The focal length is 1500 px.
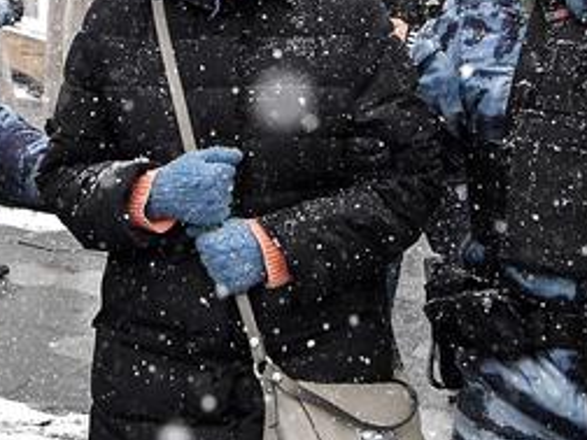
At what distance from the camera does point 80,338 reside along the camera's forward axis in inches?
279

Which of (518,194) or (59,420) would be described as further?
(59,420)

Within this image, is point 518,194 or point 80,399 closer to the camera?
point 518,194

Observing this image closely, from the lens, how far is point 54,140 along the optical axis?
299 centimetres

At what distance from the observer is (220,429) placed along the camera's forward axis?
2.84m

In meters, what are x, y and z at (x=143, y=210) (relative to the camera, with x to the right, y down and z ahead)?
(-0.28, -0.02, 2.77)

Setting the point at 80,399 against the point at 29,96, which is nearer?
the point at 80,399

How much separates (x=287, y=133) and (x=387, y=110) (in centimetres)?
20

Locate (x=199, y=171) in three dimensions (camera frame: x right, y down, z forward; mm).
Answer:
(-172, -89, 2722)

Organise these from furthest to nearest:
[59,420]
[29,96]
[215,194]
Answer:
[29,96], [59,420], [215,194]

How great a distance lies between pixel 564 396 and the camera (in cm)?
293

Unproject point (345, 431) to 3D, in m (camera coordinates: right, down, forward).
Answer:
(0.10, 0.39, 2.80)

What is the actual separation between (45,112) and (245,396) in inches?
419

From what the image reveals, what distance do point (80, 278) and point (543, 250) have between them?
5646mm

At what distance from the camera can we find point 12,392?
20.4 feet

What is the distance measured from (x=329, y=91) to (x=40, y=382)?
3823mm

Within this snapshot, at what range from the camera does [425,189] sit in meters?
2.93

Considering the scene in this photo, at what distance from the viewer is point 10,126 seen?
3.36m

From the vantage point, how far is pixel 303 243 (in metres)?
2.78

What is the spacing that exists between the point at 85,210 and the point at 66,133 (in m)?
0.22

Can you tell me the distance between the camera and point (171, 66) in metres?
2.85

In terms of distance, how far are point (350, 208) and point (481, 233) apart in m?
0.39

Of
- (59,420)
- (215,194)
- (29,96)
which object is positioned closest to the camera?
(215,194)
